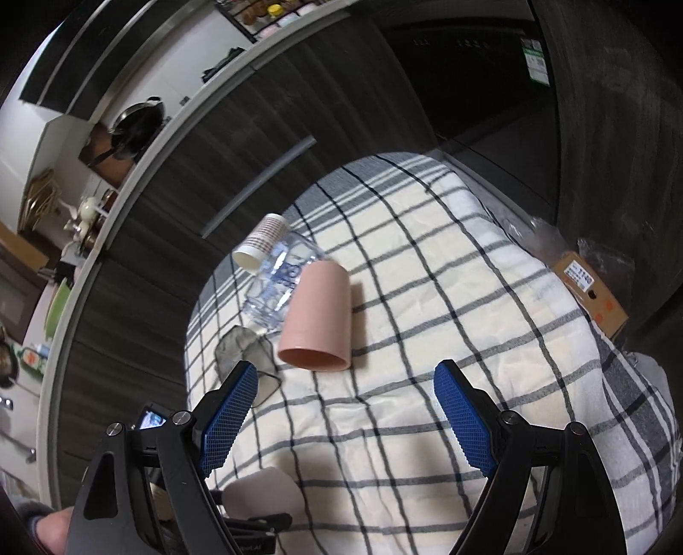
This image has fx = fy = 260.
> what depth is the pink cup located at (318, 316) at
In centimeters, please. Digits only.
24.7
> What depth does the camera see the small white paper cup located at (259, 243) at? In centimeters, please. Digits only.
38.6
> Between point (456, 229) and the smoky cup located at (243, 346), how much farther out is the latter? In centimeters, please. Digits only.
4.4
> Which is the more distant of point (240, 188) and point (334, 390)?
point (240, 188)
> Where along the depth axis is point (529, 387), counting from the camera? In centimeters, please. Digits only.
16.8
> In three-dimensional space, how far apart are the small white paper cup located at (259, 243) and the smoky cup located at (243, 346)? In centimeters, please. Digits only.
15.9
